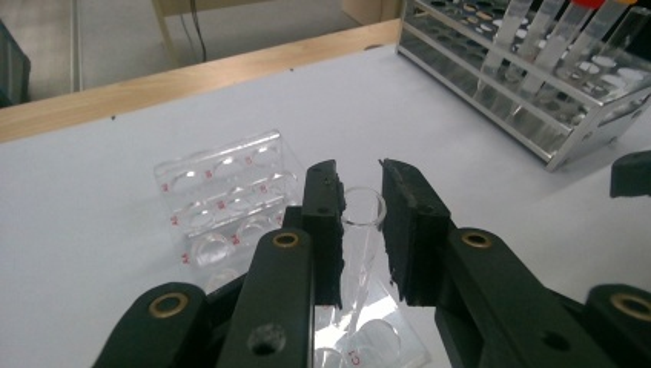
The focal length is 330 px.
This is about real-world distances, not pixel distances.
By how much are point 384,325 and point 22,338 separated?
21.2 centimetres

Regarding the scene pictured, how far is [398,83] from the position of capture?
1.274ft

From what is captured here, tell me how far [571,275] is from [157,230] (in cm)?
29.9

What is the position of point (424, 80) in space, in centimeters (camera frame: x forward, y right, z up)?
(39.3, 11.7, 12.3)

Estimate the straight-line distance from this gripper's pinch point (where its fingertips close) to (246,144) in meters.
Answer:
0.114

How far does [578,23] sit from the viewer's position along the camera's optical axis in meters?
0.253

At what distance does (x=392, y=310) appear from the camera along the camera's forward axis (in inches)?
5.63

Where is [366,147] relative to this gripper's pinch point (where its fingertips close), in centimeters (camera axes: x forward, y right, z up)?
(20.1, 2.8, 3.6)

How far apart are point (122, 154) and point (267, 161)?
0.587 ft

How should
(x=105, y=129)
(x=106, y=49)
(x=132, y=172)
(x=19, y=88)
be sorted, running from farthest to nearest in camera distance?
(x=106, y=49), (x=19, y=88), (x=105, y=129), (x=132, y=172)

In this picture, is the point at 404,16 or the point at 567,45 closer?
the point at 567,45

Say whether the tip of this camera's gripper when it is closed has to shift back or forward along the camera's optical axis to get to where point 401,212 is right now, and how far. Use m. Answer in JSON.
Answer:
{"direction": "back", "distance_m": 0.024}

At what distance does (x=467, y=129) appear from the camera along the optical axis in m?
0.335

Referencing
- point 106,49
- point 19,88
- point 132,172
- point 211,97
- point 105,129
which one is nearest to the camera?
point 132,172

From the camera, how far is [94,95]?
391mm

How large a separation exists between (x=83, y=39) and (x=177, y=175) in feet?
7.481

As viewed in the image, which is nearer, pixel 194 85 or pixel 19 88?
pixel 194 85

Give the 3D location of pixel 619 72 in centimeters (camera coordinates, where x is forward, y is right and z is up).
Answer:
(27.4, 24.4, 9.2)

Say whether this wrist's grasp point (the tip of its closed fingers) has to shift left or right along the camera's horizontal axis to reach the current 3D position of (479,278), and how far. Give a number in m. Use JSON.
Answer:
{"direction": "right", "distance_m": 0.019}

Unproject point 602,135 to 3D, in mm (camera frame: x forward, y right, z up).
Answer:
(294, 247, 43)

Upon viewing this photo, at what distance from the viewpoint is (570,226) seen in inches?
10.19

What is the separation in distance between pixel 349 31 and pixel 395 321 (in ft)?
1.577

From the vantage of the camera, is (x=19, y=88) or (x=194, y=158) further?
(x=19, y=88)

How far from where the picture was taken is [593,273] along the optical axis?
9.14 inches

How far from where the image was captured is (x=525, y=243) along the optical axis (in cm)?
24.8

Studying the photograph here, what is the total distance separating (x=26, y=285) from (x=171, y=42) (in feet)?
4.968

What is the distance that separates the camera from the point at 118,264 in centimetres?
22.7
